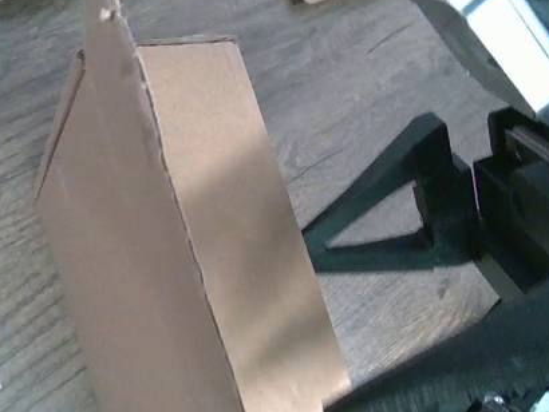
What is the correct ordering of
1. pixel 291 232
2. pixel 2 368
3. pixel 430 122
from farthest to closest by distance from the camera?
pixel 2 368
pixel 430 122
pixel 291 232

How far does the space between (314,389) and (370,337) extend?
256 millimetres

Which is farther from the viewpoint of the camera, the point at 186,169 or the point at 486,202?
the point at 486,202

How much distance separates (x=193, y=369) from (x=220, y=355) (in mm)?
26

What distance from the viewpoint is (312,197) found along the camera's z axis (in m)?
0.421

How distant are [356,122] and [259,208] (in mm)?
295

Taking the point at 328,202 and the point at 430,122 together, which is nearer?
the point at 430,122

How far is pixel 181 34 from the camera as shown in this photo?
0.402 meters

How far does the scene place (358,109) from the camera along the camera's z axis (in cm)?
46.2

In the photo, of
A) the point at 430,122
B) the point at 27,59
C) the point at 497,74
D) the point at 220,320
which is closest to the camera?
the point at 497,74

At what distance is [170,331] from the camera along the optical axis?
0.184m

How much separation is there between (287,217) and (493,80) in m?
0.077

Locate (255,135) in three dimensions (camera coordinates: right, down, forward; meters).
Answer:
(-0.007, -0.025, 0.190)

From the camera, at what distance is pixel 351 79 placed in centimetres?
46.7

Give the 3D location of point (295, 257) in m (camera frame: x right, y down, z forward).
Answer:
(0.007, 0.018, 0.183)

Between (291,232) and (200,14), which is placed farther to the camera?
(200,14)

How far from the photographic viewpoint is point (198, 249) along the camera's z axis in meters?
0.164

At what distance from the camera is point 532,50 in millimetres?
128

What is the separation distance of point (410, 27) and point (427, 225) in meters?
0.347

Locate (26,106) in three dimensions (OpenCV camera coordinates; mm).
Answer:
(-163, -66, 337)

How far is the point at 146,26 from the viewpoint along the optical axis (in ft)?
1.282

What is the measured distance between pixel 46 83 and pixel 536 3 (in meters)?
0.310

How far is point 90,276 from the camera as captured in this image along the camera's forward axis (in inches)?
10.07
